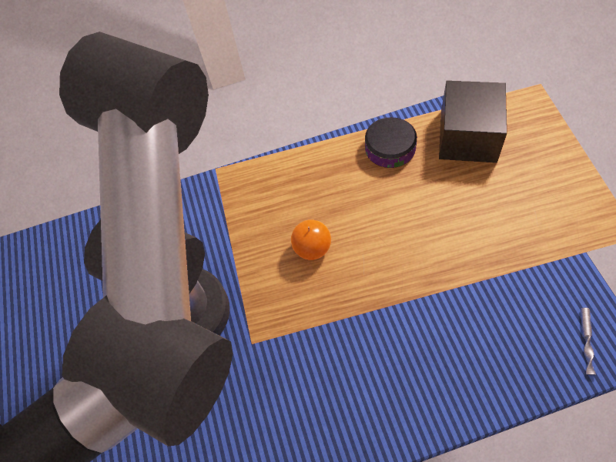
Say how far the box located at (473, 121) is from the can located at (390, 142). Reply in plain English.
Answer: Looks like 0.131 m.
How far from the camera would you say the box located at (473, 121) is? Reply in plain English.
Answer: That's 0.855 m.
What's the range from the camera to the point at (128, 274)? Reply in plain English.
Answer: About 0.456 m from the camera.
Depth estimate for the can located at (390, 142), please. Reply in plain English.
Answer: Roughly 0.902 m.
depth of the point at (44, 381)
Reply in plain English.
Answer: Approximately 0.795 m.
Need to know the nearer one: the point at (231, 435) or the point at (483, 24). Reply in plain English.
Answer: The point at (231, 435) is closer to the camera.
